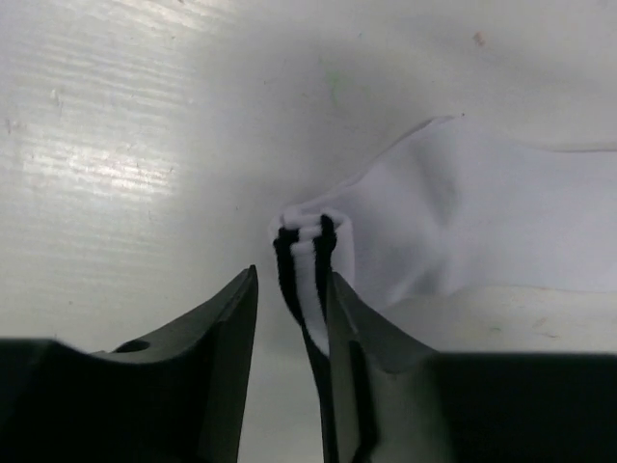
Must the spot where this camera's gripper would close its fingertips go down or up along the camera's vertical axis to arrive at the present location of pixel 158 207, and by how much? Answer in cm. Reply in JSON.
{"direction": "up", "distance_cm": 2.9}

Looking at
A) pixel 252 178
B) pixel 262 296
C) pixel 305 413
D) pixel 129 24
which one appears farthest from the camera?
pixel 305 413

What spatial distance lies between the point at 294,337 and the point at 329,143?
0.105 m

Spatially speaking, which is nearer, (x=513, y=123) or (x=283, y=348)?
(x=513, y=123)

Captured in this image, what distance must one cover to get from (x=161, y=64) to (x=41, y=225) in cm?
8.5

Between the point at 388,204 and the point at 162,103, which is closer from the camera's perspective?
the point at 162,103

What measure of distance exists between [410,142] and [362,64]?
0.040 meters

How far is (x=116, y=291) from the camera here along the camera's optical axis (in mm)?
176

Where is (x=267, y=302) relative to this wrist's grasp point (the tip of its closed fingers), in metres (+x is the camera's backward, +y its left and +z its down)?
(-0.043, 0.014, 0.017)

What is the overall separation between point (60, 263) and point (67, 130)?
2.36 inches

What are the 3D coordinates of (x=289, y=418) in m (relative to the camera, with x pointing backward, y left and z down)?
(-0.231, 0.011, 0.113)

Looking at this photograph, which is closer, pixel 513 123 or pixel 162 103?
pixel 162 103

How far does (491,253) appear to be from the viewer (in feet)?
0.661

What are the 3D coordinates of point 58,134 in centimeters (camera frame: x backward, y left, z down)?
(-14.4, 9.6, -3.8)

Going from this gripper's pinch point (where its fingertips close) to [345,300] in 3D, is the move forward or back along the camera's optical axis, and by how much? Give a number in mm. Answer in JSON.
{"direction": "back", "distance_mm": 40}

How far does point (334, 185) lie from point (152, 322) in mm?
111

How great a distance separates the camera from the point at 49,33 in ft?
0.425

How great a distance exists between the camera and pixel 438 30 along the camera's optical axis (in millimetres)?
150

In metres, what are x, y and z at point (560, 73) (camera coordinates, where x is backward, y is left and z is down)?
(-0.165, -0.112, -0.071)

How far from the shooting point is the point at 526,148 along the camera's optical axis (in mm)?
178

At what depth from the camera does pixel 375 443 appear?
63mm

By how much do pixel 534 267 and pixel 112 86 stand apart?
0.741ft

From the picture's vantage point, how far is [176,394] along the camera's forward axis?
0.062 meters

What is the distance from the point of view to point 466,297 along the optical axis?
212 mm

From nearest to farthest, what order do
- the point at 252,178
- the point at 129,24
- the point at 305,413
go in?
the point at 129,24 → the point at 252,178 → the point at 305,413

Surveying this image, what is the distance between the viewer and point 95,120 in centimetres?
14.4

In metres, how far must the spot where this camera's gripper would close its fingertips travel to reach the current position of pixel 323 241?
0.025
